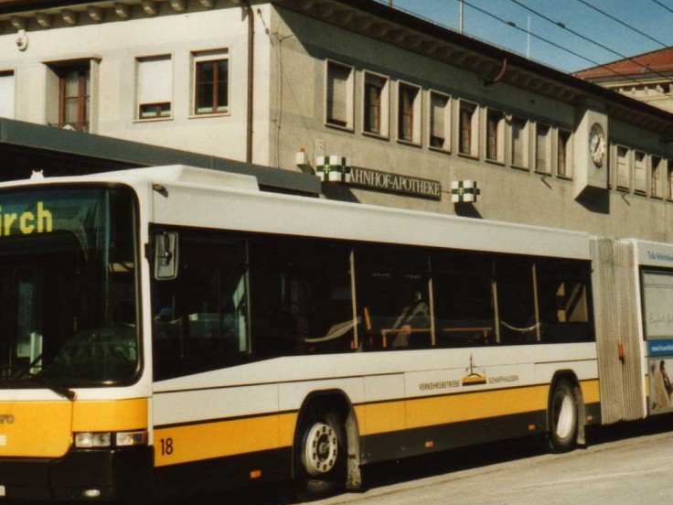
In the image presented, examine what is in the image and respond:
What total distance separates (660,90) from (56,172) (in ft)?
169

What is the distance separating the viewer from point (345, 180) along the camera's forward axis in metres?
26.4

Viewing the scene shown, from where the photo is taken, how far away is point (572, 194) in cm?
3811

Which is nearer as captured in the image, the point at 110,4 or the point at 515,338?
the point at 515,338

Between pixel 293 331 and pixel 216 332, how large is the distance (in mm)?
1161

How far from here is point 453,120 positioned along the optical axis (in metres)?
31.5

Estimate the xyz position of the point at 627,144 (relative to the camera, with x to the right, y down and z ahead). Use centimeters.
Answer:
(1034, -385, 4189)

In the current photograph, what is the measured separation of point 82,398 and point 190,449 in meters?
1.07

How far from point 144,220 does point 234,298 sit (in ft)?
4.31

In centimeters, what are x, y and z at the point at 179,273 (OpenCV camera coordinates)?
(-130, 17, 985)

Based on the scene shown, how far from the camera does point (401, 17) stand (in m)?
28.3

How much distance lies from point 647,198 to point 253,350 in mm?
35421

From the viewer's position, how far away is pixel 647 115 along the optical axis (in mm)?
42406

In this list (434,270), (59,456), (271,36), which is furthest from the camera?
(271,36)

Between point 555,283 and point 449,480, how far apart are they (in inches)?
153

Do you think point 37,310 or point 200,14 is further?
point 200,14

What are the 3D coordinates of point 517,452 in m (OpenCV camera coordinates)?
(2.50, 2.77, 16.39)

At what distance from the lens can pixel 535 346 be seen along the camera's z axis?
1533 cm

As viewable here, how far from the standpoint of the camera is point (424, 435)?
13.0 m

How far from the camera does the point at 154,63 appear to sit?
27.3m

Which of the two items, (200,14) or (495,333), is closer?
(495,333)

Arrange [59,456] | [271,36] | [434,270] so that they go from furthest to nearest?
[271,36] > [434,270] > [59,456]

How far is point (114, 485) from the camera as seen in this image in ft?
29.8
